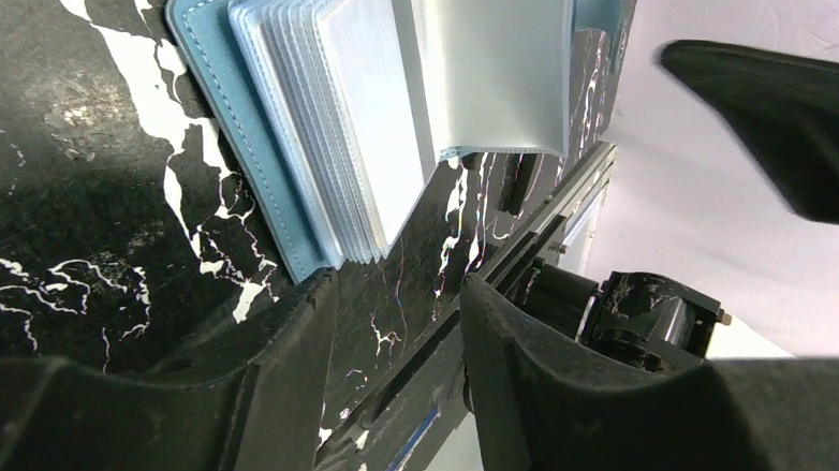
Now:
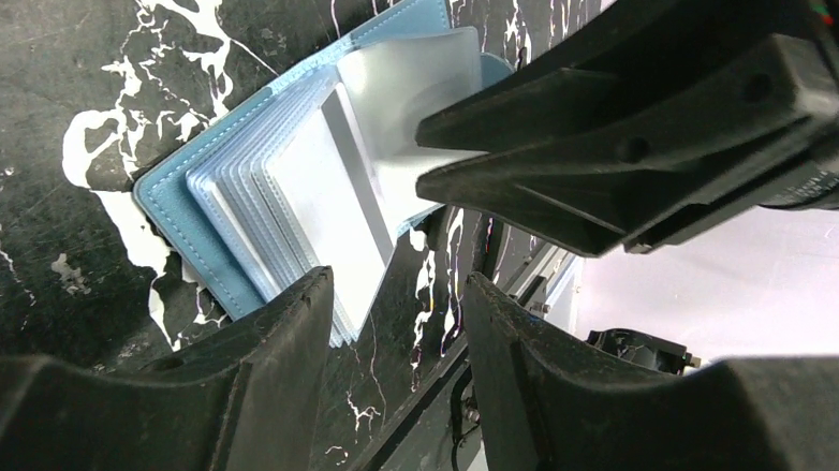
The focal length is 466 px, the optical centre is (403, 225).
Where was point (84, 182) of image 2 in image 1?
[83, 12]
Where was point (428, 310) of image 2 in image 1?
[456, 236]
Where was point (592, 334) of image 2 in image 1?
[614, 275]
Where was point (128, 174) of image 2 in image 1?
[140, 10]
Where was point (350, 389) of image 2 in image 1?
[374, 312]
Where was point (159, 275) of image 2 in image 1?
[176, 151]
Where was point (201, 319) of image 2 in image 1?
[223, 212]
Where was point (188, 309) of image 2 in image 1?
[209, 199]
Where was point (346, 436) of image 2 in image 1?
[366, 359]
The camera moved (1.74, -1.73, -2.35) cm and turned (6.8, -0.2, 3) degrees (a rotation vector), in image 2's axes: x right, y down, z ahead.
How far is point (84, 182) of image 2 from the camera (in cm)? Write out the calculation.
Same point in image 1: (83, 12)
Lens distortion: small
Corrected for the turn = (83, 12) rotated by (-6.8, 0.2, -3) degrees = (90, 92)
Disparity in y = 92 - 182 = -90 px
Pixels from centre = 92 - 225 = -133 px
Depth = (focal length * move down - pixels from centre * move ahead) / disparity = (466 * (-1.73) - (-133) * (-2.35)) / (-90) = (-806.18 - 312.55) / (-90) = -1118.73 / (-90) = 12.4 cm
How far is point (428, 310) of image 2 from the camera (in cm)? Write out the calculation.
Same point in image 1: (456, 236)
Lens distortion: small
Corrected for the turn = (456, 236) rotated by (-6.8, 0.2, -3) degrees = (460, 289)
Disparity in x = 460 - 428 = 32 px
Pixels from centre = 460 - 403 = 57 px
Depth = (focal length * move right - pixels from centre * move ahead) / disparity = (466 * 1.74 - 57 * (-2.35)) / 32 = (810.84 - (-133.95)) / 32 = 944.79 / 32 = 29.5 cm
